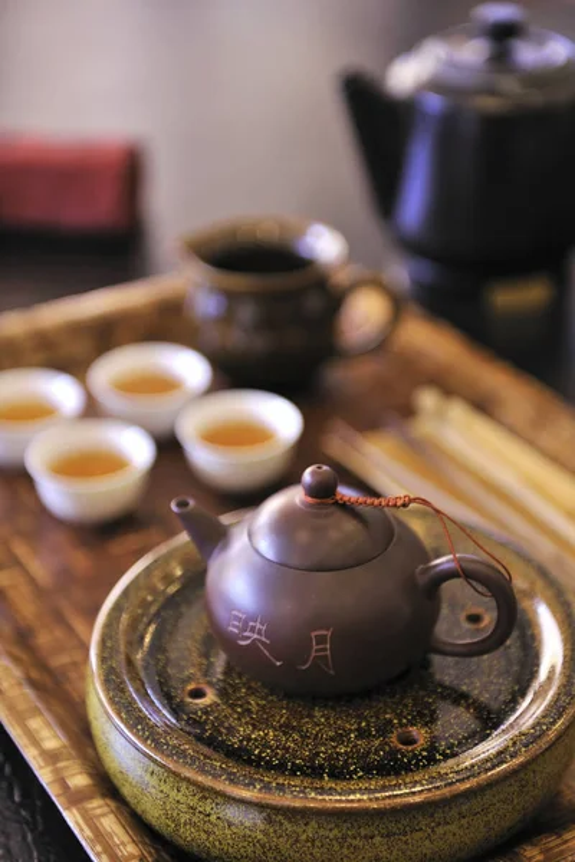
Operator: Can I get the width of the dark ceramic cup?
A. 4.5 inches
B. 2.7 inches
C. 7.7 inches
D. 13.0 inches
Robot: A
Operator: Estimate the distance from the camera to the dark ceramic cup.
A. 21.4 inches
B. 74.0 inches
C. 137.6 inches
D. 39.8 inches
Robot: D
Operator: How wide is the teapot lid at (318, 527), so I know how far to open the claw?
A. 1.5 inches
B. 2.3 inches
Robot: B
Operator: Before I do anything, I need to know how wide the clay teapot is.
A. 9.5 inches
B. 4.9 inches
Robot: B
